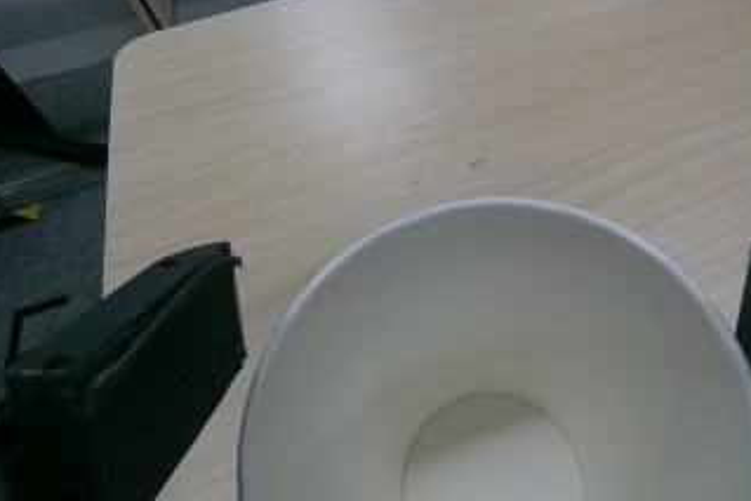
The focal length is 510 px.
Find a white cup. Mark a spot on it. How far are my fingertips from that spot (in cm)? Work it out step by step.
Where the fingertips would meet: at (490, 253), depth ≈ 11.4 cm
White cup: at (504, 361), depth ≈ 14.1 cm
Ahead = object depth - fingertip depth = 14.1 - 11.4 = 2.7 cm
Right of the fingertips ≈ 0.6 cm
Down from the fingertips ≈ 3.2 cm
Straight-line distance = sqrt(ahead^2 + right^2 + down^2) = sqrt(2.7^2 + 0.6^2 + 3.2^2) = 4.2 cm
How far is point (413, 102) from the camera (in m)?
0.286
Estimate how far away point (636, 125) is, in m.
0.265
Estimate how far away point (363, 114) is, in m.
0.283
